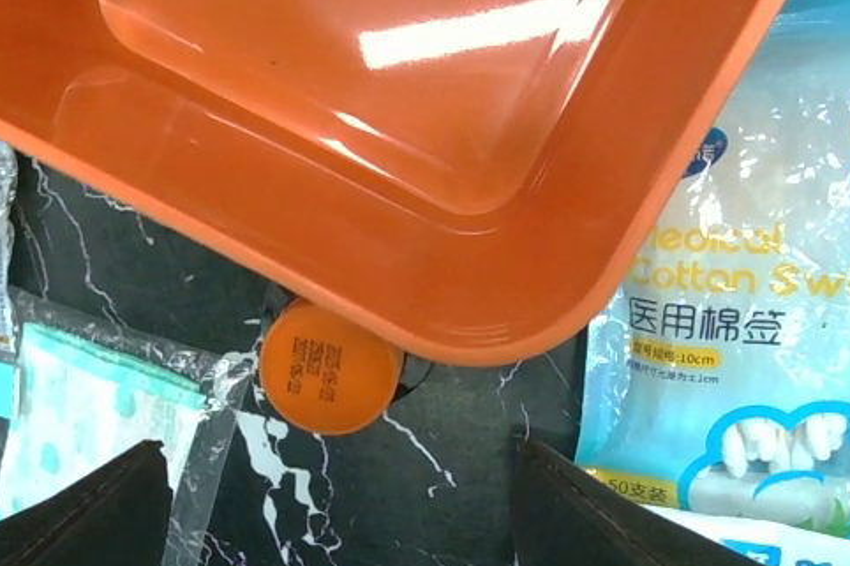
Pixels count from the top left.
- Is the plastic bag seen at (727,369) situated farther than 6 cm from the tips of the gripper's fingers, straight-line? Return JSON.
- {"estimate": true}
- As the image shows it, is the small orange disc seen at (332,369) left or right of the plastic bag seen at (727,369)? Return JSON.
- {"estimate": "left"}
